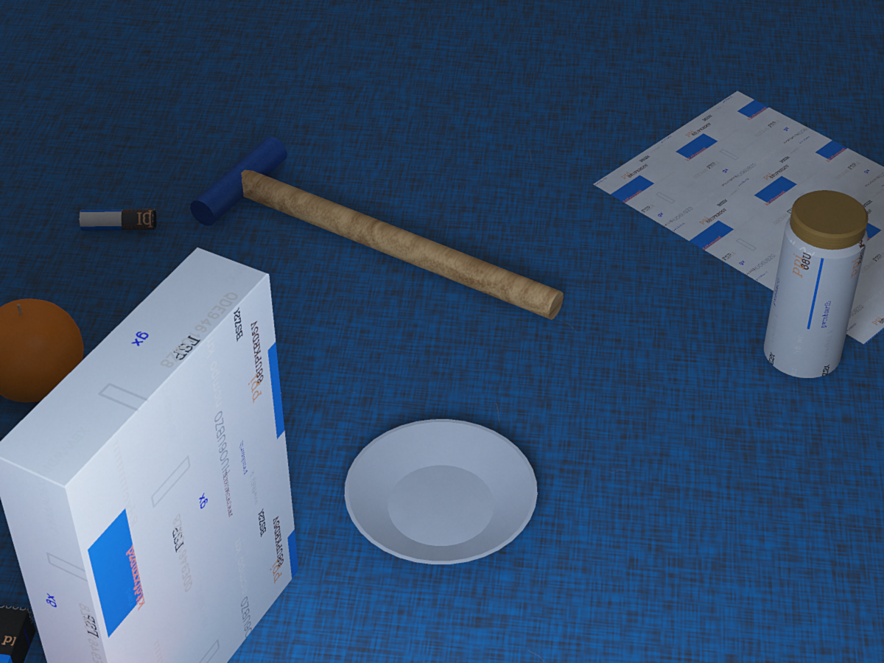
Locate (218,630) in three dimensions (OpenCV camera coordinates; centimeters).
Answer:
(-14.8, 19.7, 108.5)

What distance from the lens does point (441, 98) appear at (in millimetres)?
1597

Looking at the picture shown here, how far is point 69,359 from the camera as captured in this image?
126.6 cm

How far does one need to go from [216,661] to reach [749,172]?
70.0 centimetres

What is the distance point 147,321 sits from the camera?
37.39 inches

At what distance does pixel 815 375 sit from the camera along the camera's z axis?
1.303 meters

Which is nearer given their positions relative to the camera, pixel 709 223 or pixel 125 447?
pixel 125 447

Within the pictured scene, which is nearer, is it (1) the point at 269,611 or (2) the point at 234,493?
(2) the point at 234,493

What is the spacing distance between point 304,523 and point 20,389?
0.811ft

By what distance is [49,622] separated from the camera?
967 millimetres

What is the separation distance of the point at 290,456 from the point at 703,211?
0.457 metres

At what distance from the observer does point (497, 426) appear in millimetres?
1276

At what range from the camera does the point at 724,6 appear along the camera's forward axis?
1716 mm

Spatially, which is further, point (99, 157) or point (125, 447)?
point (99, 157)

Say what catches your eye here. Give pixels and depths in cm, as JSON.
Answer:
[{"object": "plate", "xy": [440, 491], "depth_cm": 122.2}]

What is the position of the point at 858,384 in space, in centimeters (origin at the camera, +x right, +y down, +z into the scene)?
(33.2, 4.2, 130.8)

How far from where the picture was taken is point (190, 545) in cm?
100.7

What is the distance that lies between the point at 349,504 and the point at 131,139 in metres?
0.525
